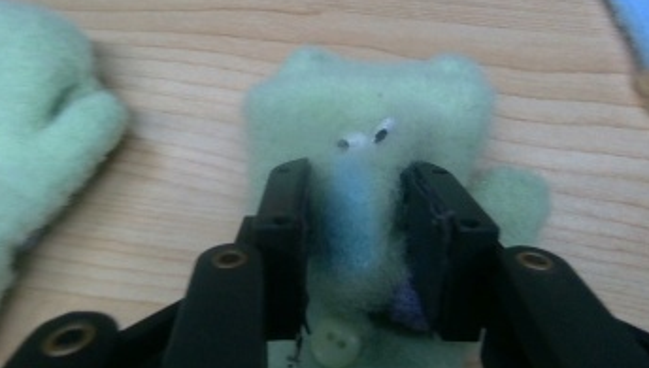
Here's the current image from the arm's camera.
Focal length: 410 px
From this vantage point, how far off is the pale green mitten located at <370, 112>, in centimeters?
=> It's about 9.0 centimeters away.
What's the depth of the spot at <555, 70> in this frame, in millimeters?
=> Somewhere near 143 millimeters.
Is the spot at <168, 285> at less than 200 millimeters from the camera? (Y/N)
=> Y
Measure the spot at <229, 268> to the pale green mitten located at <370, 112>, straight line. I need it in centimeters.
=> My estimate is 4.7 centimeters.
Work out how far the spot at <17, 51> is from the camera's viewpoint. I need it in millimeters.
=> That's 121 millimeters.
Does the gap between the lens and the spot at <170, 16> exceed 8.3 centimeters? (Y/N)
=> Y
